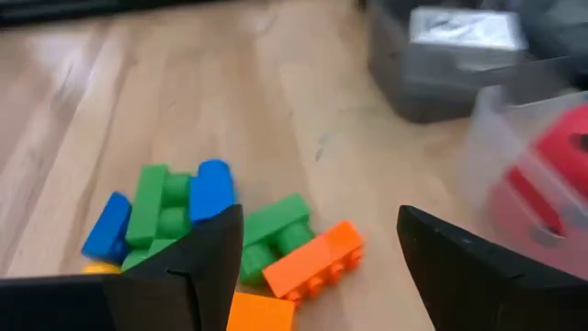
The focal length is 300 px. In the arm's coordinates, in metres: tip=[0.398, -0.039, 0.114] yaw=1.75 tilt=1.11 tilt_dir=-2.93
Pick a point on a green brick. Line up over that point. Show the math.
Green brick: at (274, 229)
Spot straight below the gripper: (324, 312)
Gap right in the picture ≈ -0.030 m
Gap up in the picture ≈ 0.041 m
Picture right, in the arm's axes = (cos(yaw), sin(yaw)) = (cos(1.75), sin(1.75)) = (-0.178, 0.984)
Picture up, in the arm's axes = (-sin(yaw), cos(yaw)) = (-0.984, -0.178)
Move = gap right × picture right + gap up × picture up = -0.030 × (-0.178, 0.984) + 0.041 × (-0.984, -0.178) = (-0.035, -0.037) m
Goal = tip + move = (0.398, -0.039) + (-0.035, -0.037) = (0.363, -0.076) m
Distance to move = √((-0.035)² + (-0.037)²) = 0.051 m
Lined up already (within 0.02 m)? 0.051 ≥ 0.02, so no
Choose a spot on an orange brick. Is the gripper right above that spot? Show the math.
Orange brick: at (313, 262)
Spot straight below the gripper: (324, 312)
Gap right in the picture ≈ -0.006 m
Gap up in the picture ≈ 0.019 m
Picture right, in the arm's axes = (cos(yaw), sin(yaw)) = (cos(1.75), sin(1.75)) = (-0.178, 0.984)
Picture up, in the arm's axes = (-sin(yaw), cos(yaw)) = (-0.984, -0.178)
Move = gap right × picture right + gap up × picture up = -0.006 × (-0.178, 0.984) + 0.019 × (-0.984, -0.178) = (-0.018, -0.009) m
Goal = tip + move = (0.398, -0.039) + (-0.018, -0.009) = (0.380, -0.048) m
Distance to move = √((-0.018)² + (-0.009)²) = 0.02012 m
Lined up (within 0.02 m)? 0.02012 ≥ 0.02, so no
